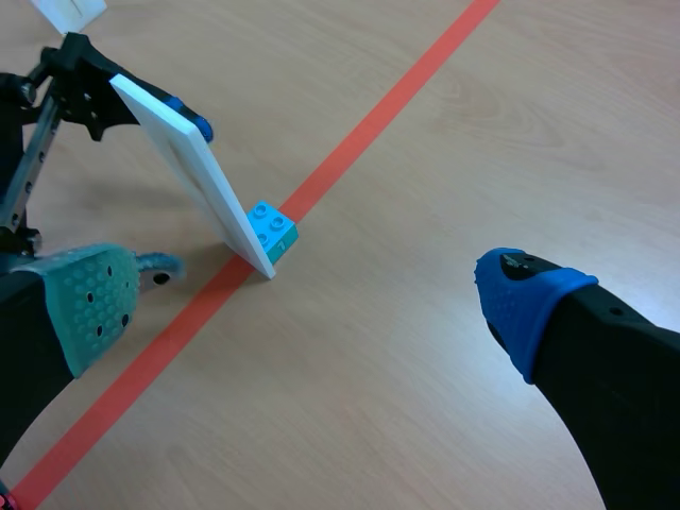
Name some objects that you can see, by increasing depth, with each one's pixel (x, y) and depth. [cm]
white plastic piece: [181, 143], 18.1 cm
blue toy brick: [275, 232], 28.7 cm

